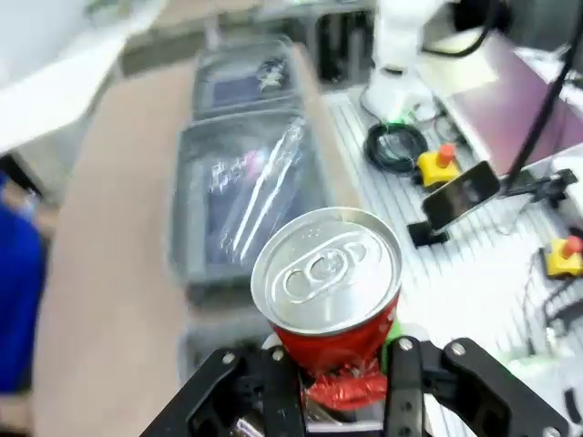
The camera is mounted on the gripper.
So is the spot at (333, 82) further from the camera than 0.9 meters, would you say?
Yes
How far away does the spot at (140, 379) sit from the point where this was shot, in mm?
390 millimeters
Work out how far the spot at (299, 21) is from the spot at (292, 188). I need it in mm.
1623 millimeters
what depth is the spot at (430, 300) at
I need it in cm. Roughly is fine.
57 centimeters
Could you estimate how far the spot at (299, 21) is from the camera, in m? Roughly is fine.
1.70 meters
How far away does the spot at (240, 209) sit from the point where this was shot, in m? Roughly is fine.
0.53 meters
